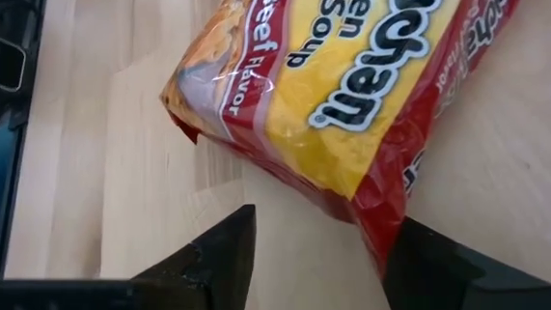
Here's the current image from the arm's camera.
Distance of the surface at (480, 86) from the lens? I need it in centimeters. Round it. Return JSON. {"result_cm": 11}
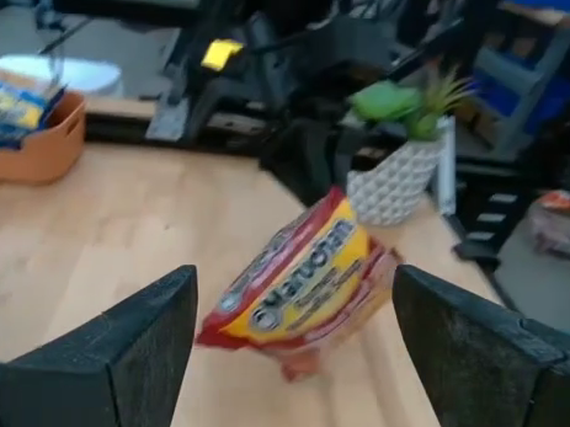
Distance of the surface at (131, 313) from the lens? I need it in centimeters. Round it. Return JSON. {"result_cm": 7}
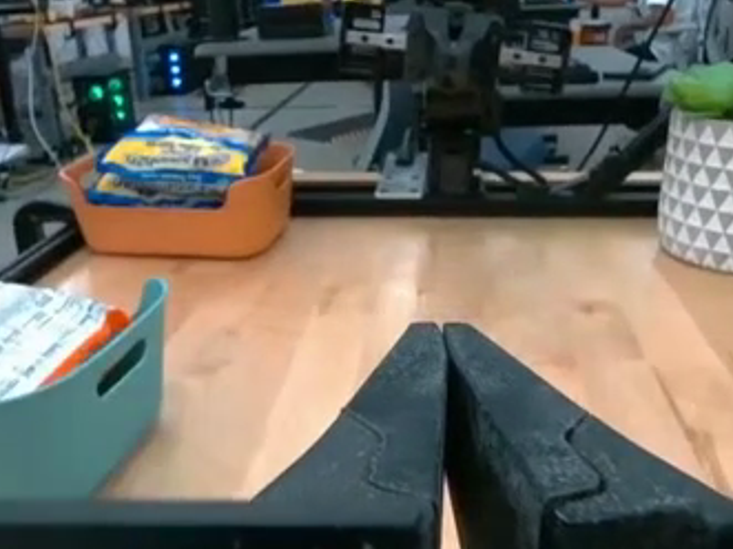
Distance of the surface at (43, 131) from the lens? I need it in centimeters. Round it. Return JSON. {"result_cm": 440}
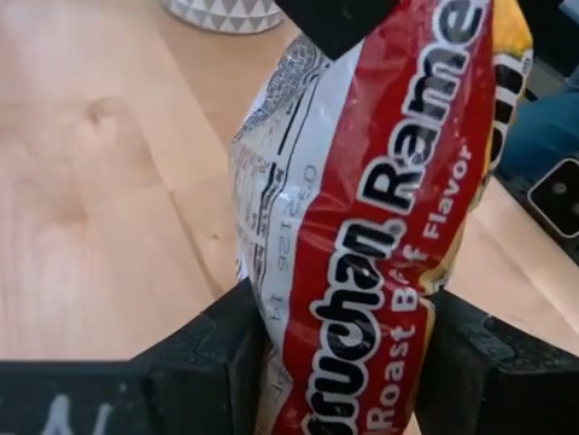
Distance of the surface at (127, 341) from the lens? I need it in centimeters. Round it. Return JSON. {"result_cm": 19}
